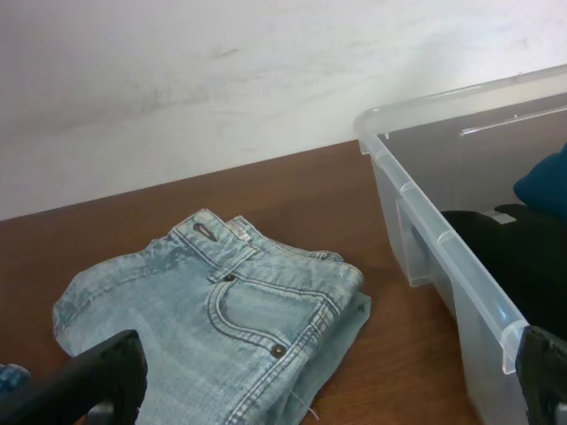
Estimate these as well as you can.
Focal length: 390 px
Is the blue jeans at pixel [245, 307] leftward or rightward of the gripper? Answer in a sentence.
Compared with the jaws, the blue jeans at pixel [245, 307] is off to the left.
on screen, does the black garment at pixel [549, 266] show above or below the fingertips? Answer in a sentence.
The black garment at pixel [549, 266] appears above the fingertips in the 2D image.
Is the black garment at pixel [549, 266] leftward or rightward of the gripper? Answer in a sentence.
Compared with the jaws, the black garment at pixel [549, 266] is off to the right.
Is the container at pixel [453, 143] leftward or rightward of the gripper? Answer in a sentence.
Compared with the jaws, the container at pixel [453, 143] is off to the right.
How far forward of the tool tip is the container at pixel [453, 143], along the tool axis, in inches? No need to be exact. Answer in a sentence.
Along the tool axis, the container at pixel [453, 143] sits beyond the tool tip by 11 in.
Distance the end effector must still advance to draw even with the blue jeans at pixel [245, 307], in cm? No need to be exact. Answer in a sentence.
Along the tool axis, the blue jeans at pixel [245, 307] sits beyond the tool tip by 17 cm.
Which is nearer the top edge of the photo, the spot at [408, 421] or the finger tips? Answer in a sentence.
The finger tips are closer to the top edge than the spot at [408, 421].
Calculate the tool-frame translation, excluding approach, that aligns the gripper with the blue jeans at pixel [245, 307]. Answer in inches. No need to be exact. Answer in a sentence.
The alignment correction needed for the blue jeans at pixel [245, 307] in gripper coordinates is 3 in to the left and 5 in down.
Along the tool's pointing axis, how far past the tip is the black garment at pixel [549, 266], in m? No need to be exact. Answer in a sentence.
The fingertips would draw even with the black garment at pixel [549, 266] after a forward move of 0.13 m.
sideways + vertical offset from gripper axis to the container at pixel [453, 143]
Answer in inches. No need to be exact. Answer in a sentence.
To center the container at pixel [453, 143] on the tool axis, the gripper moves 4 in to the right and 1 in down.
